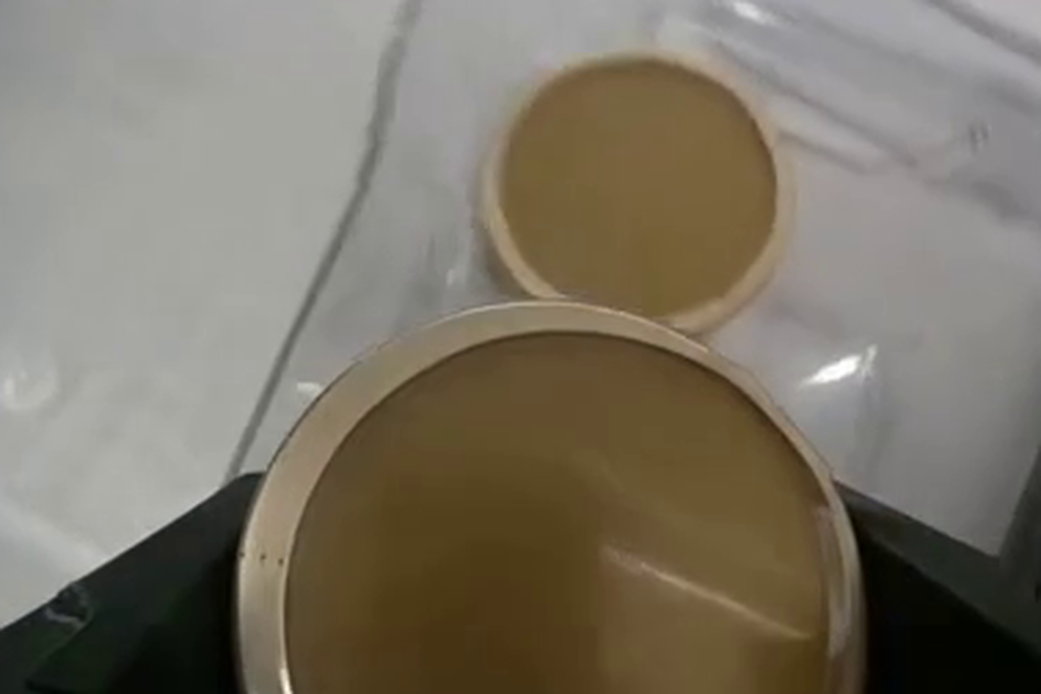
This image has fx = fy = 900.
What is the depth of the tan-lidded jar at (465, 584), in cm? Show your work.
True size ≈ 5.6 cm
Edge pixels: (240, 587), (857, 581)
Apparent size = √((857 - 240)² + (587 - 581)²) = 617 px
Depth = focal length · true size / apparent size = 900 · 5.6 / 617 = 8.2 cm
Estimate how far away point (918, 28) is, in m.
0.310
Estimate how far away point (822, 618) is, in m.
0.083
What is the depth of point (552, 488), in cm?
8.5
